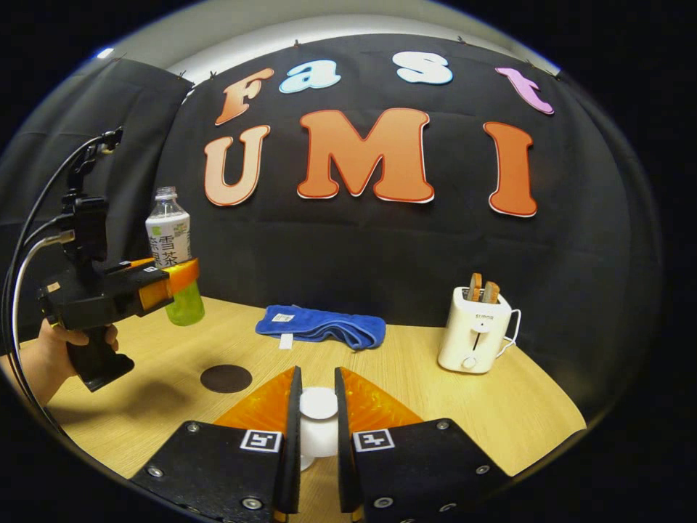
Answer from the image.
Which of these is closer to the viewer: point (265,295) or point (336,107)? I'd say point (336,107).
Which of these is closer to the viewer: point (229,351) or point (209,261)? I'd say point (229,351).
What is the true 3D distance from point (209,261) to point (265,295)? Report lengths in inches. ~10.7 in
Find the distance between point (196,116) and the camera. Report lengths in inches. 26.3 in, roughly.
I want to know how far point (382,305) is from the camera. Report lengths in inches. Roughly 25.1 in.
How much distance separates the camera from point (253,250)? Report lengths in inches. I'd say 27.2 in.
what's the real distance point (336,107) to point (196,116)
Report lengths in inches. My estimate is 26.8 in.
